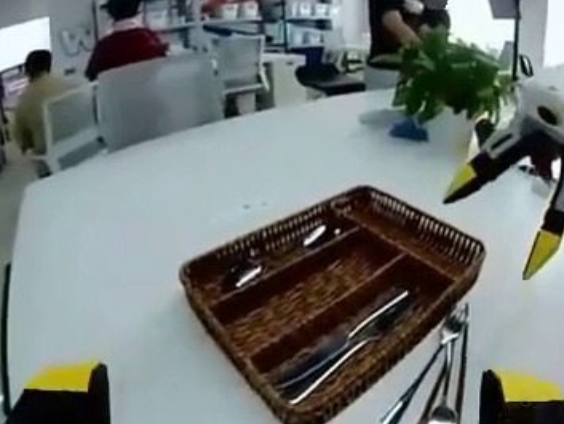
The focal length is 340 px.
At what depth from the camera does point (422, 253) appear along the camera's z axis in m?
0.477

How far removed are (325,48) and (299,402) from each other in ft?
18.532

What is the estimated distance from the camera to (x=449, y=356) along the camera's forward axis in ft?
1.083

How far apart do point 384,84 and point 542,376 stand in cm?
163.1

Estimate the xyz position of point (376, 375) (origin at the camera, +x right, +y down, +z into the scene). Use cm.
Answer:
(9.4, 16.6, 30.5)

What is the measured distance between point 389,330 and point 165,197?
52.1 cm

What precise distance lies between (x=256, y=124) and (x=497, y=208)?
76.9cm

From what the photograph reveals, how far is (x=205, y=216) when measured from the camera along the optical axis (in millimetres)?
614

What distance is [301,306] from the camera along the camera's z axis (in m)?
0.411

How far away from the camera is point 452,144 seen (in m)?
0.837

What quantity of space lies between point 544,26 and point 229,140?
5.281 m

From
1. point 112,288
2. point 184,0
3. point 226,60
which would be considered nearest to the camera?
point 112,288

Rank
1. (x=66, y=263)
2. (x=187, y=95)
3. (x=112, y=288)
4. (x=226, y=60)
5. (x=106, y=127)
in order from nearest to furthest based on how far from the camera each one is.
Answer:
(x=112, y=288) < (x=66, y=263) < (x=106, y=127) < (x=187, y=95) < (x=226, y=60)

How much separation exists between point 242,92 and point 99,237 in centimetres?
254.1

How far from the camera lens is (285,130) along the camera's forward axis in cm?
100.1

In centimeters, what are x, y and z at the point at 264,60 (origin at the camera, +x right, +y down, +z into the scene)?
(-17.4, -140.3, 289.8)

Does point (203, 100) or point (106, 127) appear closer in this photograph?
point (106, 127)

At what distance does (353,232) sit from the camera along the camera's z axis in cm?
47.7

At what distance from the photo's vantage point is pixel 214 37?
419.9cm

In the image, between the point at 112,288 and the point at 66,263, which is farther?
the point at 66,263

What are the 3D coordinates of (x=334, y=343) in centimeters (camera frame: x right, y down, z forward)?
(5.8, 14.8, 35.8)

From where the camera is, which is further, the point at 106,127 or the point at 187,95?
the point at 187,95

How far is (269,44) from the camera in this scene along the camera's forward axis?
3.920 m
